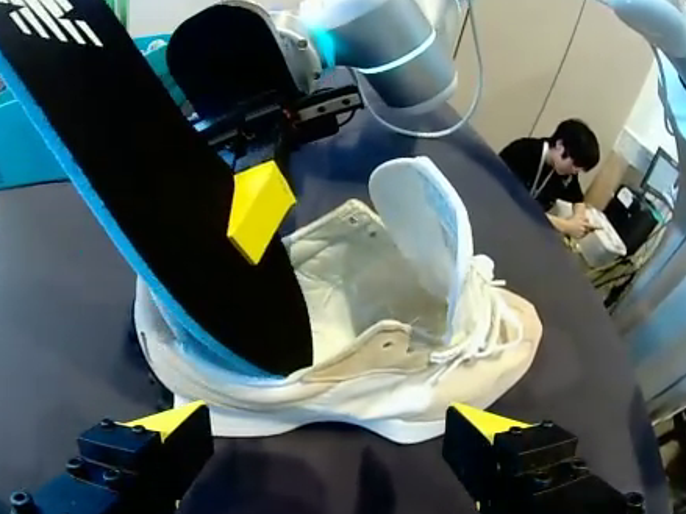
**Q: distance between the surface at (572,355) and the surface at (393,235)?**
10.9 inches

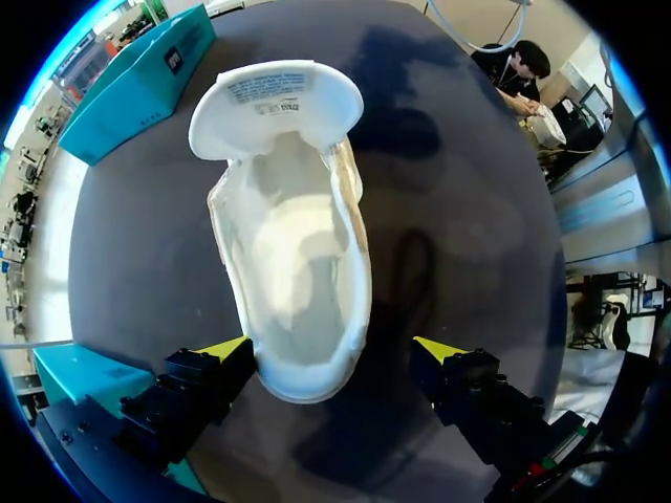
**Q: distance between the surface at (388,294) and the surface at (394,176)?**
5.1 inches

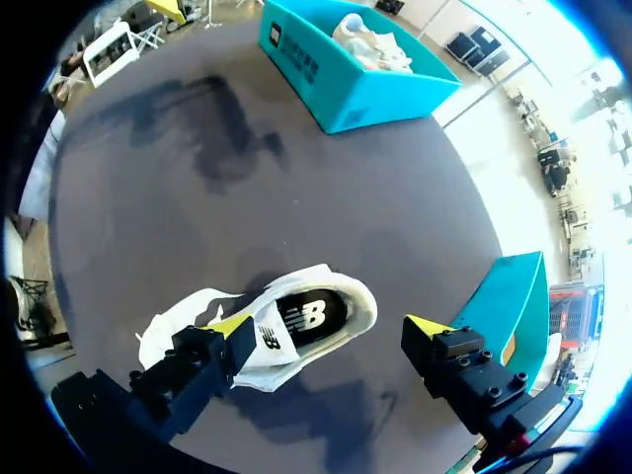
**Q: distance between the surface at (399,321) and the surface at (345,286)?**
7.1 inches

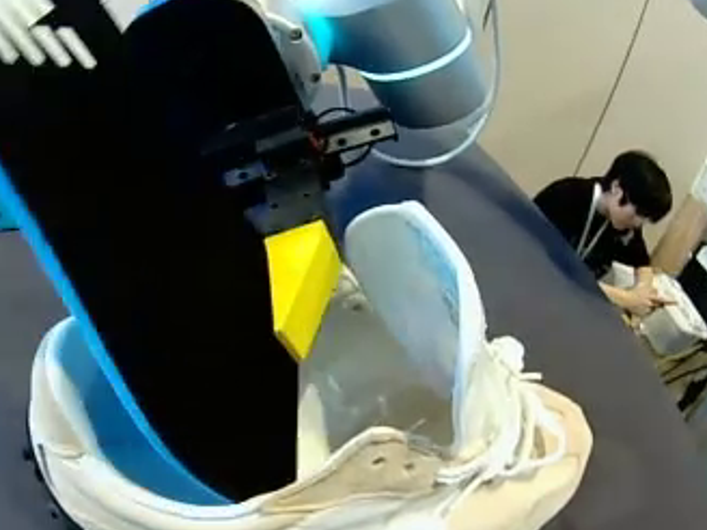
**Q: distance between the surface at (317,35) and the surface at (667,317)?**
89.6 inches

